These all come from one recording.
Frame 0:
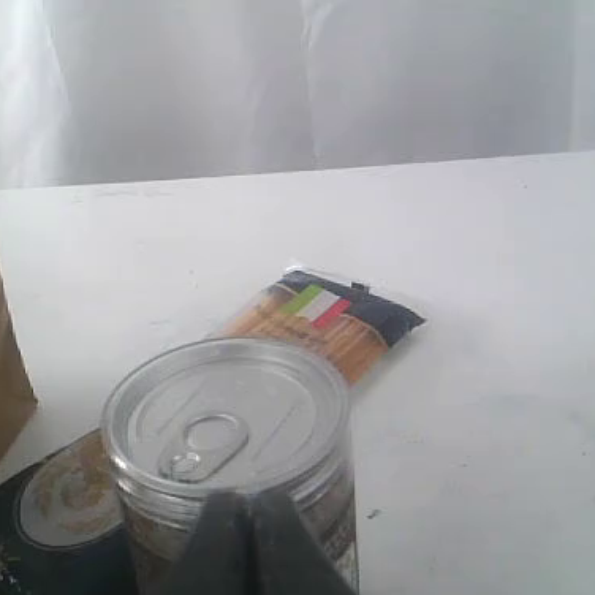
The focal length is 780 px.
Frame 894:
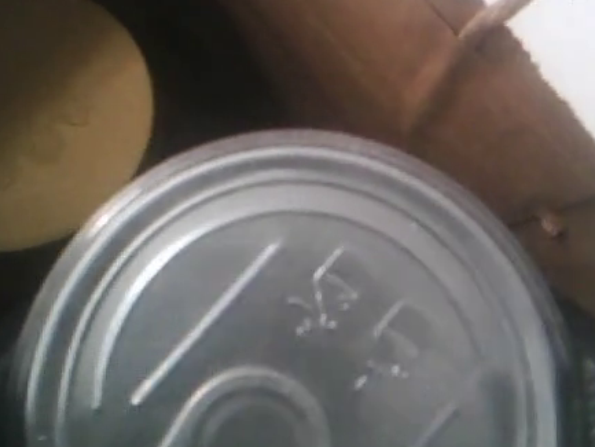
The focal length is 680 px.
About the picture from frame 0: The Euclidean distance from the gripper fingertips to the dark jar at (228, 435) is 11.0 cm.
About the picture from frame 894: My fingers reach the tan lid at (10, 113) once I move 8.3 cm to the left, 1.1 cm up and 10.1 cm forward.
